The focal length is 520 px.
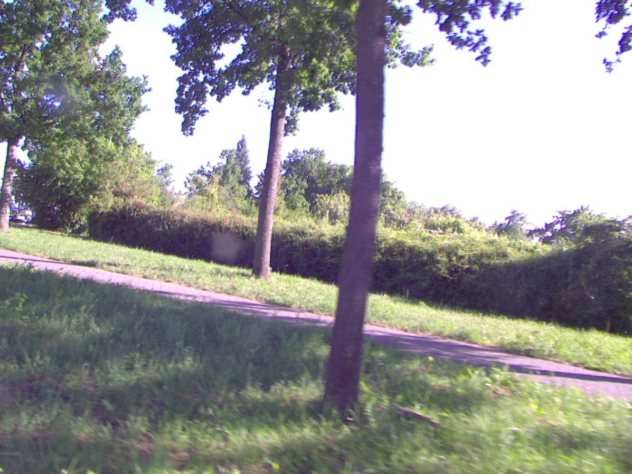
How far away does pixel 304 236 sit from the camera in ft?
62.7

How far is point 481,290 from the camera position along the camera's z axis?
14.7m

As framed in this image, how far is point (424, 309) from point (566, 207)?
41.1 metres

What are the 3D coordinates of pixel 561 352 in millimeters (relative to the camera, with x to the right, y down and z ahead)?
(3727, 1702, 8125)

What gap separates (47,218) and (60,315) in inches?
1159

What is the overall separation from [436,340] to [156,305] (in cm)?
436

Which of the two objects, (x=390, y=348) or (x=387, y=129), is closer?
(x=387, y=129)

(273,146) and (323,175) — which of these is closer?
(273,146)

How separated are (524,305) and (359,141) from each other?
1165cm

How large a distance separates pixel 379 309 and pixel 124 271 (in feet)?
19.9

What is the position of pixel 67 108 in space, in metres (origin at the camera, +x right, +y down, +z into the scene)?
(-8.36, -4.15, 17.17)

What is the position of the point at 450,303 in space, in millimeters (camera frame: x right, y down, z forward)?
(3810, 1830, 15074)

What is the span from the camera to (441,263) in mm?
15338

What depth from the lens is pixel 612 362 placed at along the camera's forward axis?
775 cm

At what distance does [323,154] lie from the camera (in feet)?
259

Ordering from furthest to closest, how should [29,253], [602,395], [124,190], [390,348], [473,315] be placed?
[124,190], [29,253], [473,315], [390,348], [602,395]

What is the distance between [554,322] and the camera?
1255 centimetres

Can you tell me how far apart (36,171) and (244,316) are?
27.9 m

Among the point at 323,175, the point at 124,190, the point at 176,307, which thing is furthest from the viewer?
the point at 323,175

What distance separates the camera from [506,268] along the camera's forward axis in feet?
48.8

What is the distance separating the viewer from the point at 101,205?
26202 millimetres

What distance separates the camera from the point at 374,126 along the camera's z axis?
3.76m

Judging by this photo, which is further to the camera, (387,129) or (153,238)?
(153,238)
